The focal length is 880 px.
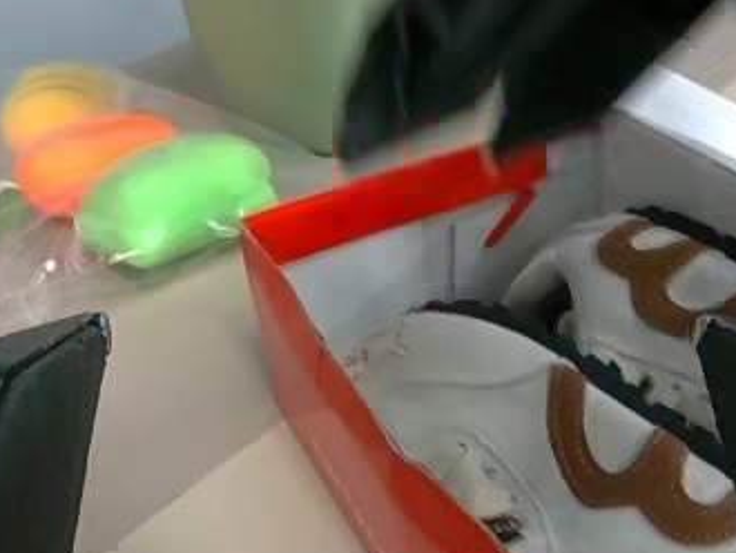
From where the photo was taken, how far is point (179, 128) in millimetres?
504

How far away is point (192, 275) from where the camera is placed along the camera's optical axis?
41.8 cm

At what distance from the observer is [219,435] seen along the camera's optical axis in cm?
33.1

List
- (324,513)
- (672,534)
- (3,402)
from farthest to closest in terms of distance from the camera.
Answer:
1. (324,513)
2. (672,534)
3. (3,402)

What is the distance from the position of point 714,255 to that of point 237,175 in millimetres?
232

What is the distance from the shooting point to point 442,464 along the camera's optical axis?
246 millimetres

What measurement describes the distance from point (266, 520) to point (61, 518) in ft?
0.725

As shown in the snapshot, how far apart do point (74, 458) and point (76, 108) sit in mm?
466

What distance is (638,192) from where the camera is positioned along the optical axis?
0.327 metres

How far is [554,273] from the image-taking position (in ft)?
0.990

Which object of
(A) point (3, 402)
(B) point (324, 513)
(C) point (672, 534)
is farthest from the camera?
(B) point (324, 513)

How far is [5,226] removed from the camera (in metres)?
0.448

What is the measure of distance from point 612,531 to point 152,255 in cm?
26.9

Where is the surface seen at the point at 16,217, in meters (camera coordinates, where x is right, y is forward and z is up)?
(-0.184, 0.455, 0.031)

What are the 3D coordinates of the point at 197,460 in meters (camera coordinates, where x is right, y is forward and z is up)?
(-0.063, 0.322, -0.068)

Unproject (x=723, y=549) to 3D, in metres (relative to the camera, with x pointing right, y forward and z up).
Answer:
(0.079, 0.196, -0.061)

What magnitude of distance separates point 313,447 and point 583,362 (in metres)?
0.099

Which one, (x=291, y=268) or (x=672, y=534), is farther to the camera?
(x=291, y=268)

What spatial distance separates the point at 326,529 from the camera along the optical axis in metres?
0.289

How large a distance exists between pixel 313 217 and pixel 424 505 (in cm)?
12.6

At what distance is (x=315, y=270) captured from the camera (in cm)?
30.9

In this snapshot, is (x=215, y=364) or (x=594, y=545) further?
(x=215, y=364)

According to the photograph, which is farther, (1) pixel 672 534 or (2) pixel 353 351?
(2) pixel 353 351
